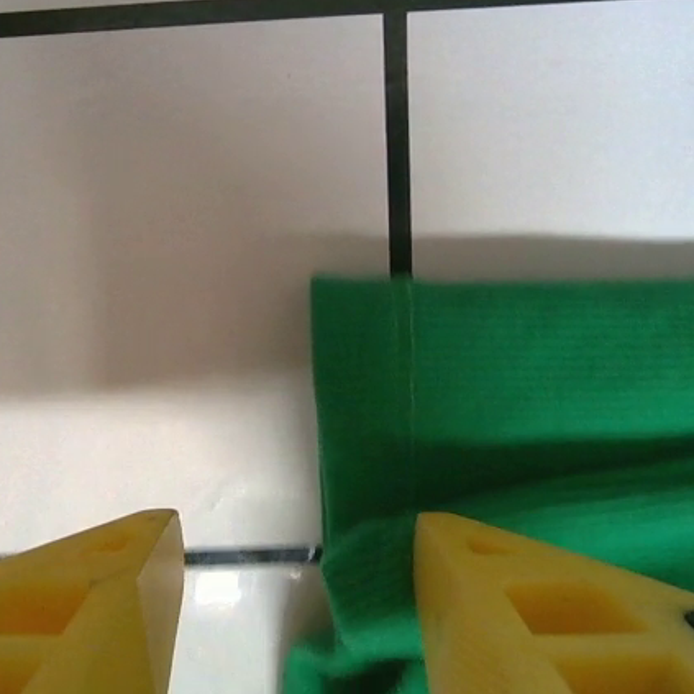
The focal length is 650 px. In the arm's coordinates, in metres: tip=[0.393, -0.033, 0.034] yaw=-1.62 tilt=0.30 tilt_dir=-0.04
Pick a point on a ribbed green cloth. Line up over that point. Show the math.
Ribbed green cloth: at (620, 422)
Spot straight below the gripper: (295, 464)
Gap right in the image ~ 0.056 m
Gap up in the image ~ 0.012 m
Image right, in the arm's axes = (cos(yaw), sin(yaw)) = (cos(-1.62), sin(-1.62)) = (-0.049, -0.999)
Image up, in the arm's axes = (-sin(yaw), cos(yaw)) = (0.999, -0.049)
Move = gap right * image right + gap up * image up = 0.056 * (-0.049, -0.999) + 0.012 * (0.999, -0.049) = (0.009, -0.057) m
Target = tip + move = (0.393, -0.033) + (0.009, -0.057) = (0.402, -0.090) m
Distance to move = sqrt(0.009**2 + (-0.057)**2) = 0.058 m
Lined up before the move (within 0.02 m)? 0.058 >= 0.02, so no
